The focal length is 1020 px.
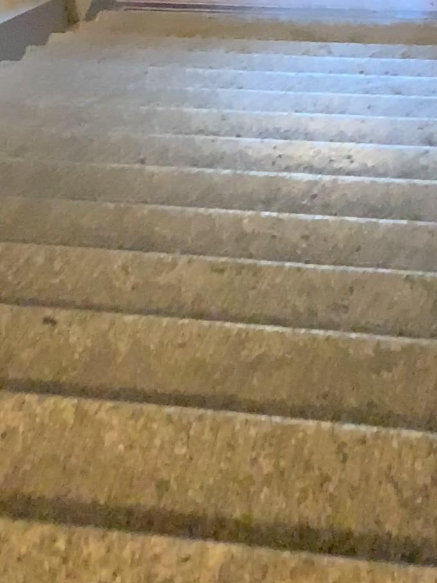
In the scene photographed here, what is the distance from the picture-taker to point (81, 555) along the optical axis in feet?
5.31

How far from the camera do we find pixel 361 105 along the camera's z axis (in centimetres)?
407

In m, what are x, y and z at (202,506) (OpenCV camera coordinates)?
(-0.03, 0.37, 1.82)

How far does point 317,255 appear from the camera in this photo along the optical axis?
2.74 m

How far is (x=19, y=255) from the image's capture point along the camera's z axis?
106 inches

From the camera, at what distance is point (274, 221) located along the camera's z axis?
294cm

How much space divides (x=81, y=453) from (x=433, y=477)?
2.06 feet

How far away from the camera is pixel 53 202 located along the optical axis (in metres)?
3.05

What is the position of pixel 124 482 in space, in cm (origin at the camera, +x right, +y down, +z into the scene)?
(-17, 34, 187)

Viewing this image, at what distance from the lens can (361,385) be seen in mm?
2124

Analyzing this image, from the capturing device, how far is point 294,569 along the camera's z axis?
1584mm

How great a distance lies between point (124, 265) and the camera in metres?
2.67

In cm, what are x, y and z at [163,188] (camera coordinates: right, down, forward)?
(-17, -32, 317)
